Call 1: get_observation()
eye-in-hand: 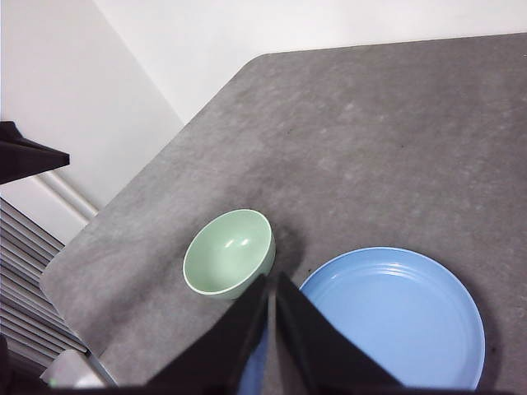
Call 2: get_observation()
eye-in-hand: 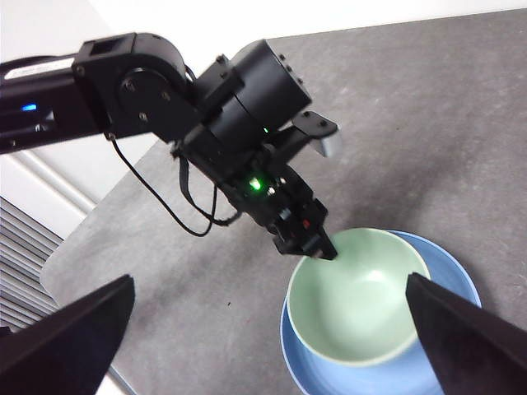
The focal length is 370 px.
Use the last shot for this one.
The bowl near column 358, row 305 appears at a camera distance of 390 mm.
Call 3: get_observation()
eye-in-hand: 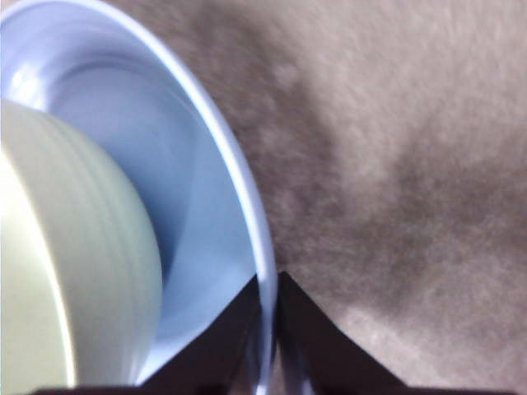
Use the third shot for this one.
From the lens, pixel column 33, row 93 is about 171 mm away.
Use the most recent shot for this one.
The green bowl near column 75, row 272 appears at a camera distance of 92 mm.
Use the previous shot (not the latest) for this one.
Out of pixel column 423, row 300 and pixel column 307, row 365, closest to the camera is pixel column 423, row 300.
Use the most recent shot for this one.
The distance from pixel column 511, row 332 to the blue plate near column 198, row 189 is 107 mm.
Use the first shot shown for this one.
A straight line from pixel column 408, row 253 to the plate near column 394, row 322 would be 77 mm long.
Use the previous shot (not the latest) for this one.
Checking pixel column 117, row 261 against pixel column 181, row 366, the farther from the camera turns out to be pixel column 117, row 261.
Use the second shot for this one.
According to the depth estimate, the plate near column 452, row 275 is 367 mm from the camera.
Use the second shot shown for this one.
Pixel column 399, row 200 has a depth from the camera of 473 mm.
